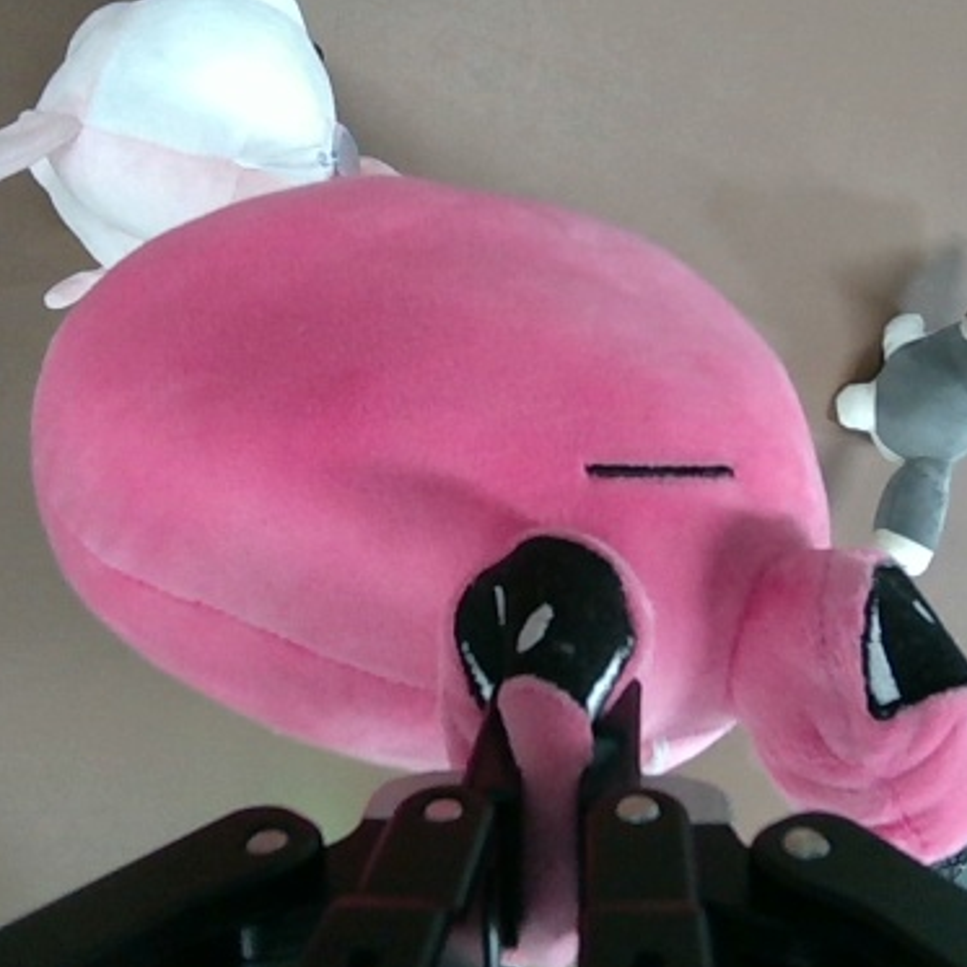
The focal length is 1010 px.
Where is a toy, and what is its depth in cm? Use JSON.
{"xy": [408, 454], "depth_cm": 17.3}
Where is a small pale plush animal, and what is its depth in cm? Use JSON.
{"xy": [185, 104], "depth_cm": 34.3}
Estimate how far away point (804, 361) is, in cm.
80.0
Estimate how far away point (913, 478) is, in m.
0.828
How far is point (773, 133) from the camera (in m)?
0.693
